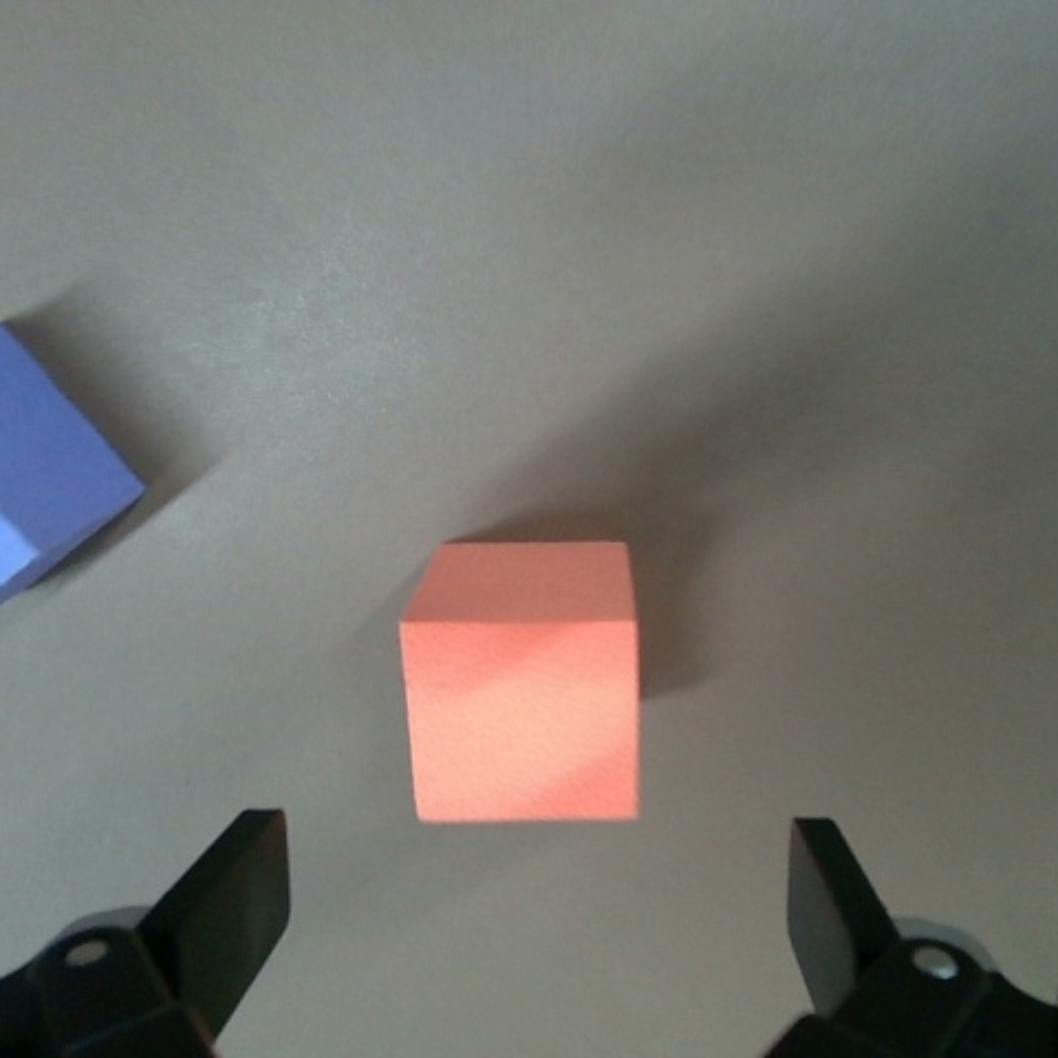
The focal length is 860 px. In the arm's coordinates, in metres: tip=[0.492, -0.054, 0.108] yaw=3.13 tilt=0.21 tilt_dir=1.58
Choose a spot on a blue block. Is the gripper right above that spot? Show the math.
Blue block: at (1, 479)
Where the gripper would land: (551, 721)
Error right in the picture ≈ -0.135 m
Error up in the picture ≈ 0.062 m
Picture right, in the arm's axes = (cos(yaw), sin(yaw)) = (cos(3.13), sin(3.13)) = (-1.000, 0.012)
Picture up, in the arm's axes = (-sin(yaw), cos(yaw)) = (-0.012, -1.000)
Move = error right · picture right + error up · picture up = -0.135 · (-1.000, 0.012) + 0.062 · (-0.012, -1.000) = (0.134, -0.064) m
Goal = tip + move = (0.492, -0.054) + (0.134, -0.064) = (0.626, -0.118) m
Distance to move = √(0.134² + (-0.064)²) = 0.148 m
Lined up (within 0.02 m)? 0.148 ≥ 0.02, so no
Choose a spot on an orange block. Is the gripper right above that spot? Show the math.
Orange block: at (521, 651)
Where the gripper would land: (551, 721)
Error right in the picture ≈ -0.007 m
Error up in the picture ≈ 0.020 m
Picture right, in the arm's axes = (cos(yaw), sin(yaw)) = (cos(3.13), sin(3.13)) = (-1.000, 0.012)
Picture up, in the arm's axes = (-sin(yaw), cos(yaw)) = (-0.012, -1.000)
Move = error right · picture right + error up · picture up = -0.007 · (-1.000, 0.012) + 0.020 · (-0.012, -1.000) = (0.007, -0.020) m
Goal = tip + move = (0.492, -0.054) + (0.007, -0.020) = (0.499, -0.074) m
Distance to move = √(0.007² + (-0.020)²) = 0.021 m
Lined up (within 0.02 m)? 0.021 ≥ 0.02, so no
